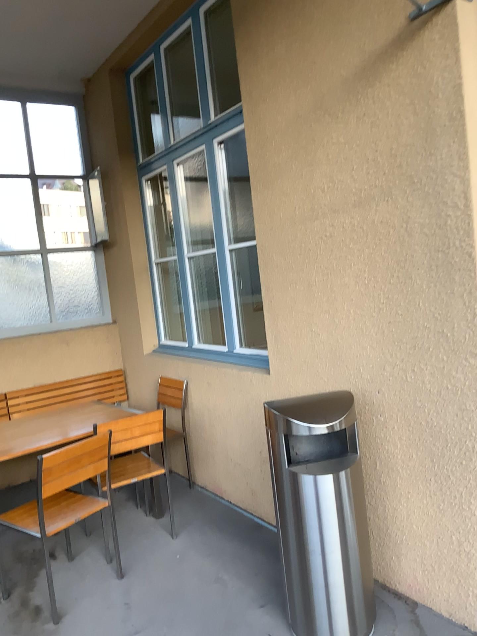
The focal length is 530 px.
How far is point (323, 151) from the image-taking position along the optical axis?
2604mm

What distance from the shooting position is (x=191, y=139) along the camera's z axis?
399 centimetres

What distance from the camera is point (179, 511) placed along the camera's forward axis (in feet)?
12.3

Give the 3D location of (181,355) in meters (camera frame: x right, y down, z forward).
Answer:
(-0.45, 0.35, 4.22)

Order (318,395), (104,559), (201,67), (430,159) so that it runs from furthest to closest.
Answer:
1. (201,67)
2. (104,559)
3. (318,395)
4. (430,159)

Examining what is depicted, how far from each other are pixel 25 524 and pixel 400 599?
77.6 inches

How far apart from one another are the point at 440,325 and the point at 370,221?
22.6 inches

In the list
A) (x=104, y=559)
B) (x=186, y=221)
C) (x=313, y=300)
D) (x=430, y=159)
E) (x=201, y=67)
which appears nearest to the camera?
(x=430, y=159)

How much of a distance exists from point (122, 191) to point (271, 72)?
90.8 inches

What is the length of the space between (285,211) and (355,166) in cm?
54

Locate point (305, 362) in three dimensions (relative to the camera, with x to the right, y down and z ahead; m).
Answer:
(0.38, 0.29, 2.92)

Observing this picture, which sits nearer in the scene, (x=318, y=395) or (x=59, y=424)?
(x=318, y=395)

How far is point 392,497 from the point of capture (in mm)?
2510

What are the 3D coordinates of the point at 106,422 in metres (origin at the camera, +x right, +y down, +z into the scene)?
(-0.80, 0.68, 3.24)

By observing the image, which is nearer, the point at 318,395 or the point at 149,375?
the point at 318,395

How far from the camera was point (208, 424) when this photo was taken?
3961mm

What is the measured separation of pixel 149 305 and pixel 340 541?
2.97 m

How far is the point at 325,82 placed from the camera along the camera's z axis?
253cm

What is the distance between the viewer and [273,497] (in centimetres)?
229

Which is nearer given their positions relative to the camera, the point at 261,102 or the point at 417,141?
the point at 417,141

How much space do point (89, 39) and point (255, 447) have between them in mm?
3323

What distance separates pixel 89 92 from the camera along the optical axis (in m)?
4.95

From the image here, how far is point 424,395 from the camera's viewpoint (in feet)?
7.51
